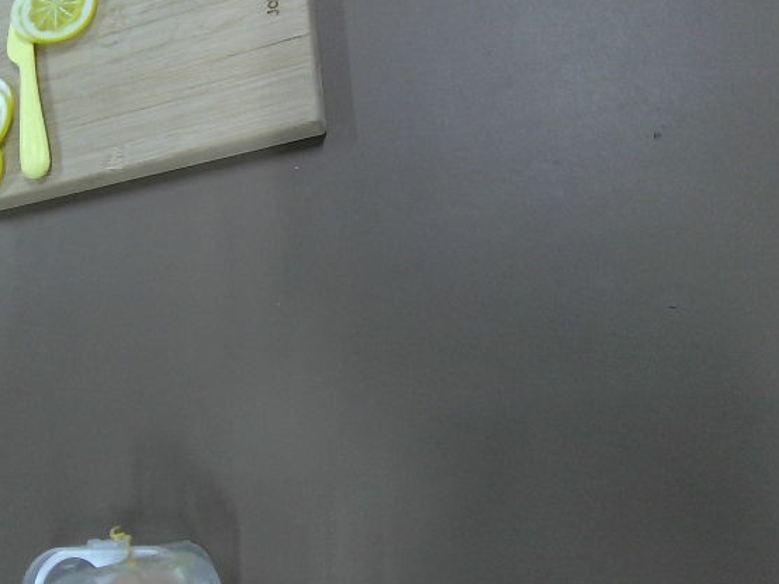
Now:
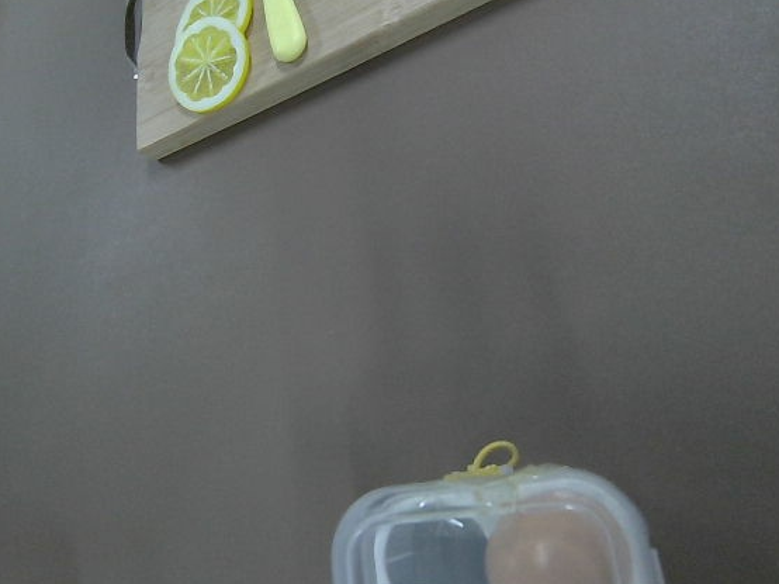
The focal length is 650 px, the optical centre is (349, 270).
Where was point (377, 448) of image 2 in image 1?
[61, 506]
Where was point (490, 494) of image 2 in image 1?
[110, 559]
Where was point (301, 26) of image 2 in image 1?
[47, 150]
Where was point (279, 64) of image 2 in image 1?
[25, 178]
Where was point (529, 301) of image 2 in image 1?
[177, 411]
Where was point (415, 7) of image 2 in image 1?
[134, 161]
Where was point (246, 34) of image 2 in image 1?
[2, 144]
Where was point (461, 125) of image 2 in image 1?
[158, 263]
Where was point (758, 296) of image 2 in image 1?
[307, 432]
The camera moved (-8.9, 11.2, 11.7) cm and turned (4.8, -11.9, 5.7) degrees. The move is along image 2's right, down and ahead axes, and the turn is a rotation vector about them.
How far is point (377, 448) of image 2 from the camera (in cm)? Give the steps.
Match in image 1: (61, 506)
Lens distortion: small
With the camera's turn undone = (61, 506) rotated by (-4.8, 11.9, -5.7) degrees = (230, 573)
Disparity in x = 230 - 377 = -147 px
Pixels from centre = 230 - 349 = -119 px
Depth = (focal length · move right - pixels from centre · move ahead) / disparity = (650 · (-8.9) - (-119) · 11.7) / (-147) = (-5785 - (-1392.3)) / (-147) = -4392.7 / (-147) = 29.9 cm
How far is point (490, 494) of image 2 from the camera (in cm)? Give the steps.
Match in image 1: (110, 559)
Lens distortion: small
With the camera's turn undone = (110, 559) rotated by (-4.8, 11.9, -5.7) degrees = (279, 627)
Disparity in x = 279 - 490 = -211 px
Pixels from centre = 279 - 349 = -70 px
Depth = (focal length · move right - pixels from centre · move ahead) / disparity = (650 · (-8.9) - (-70) · 11.7) / (-211) = (-5785 - (-819)) / (-211) = -4966 / (-211) = 23.5 cm
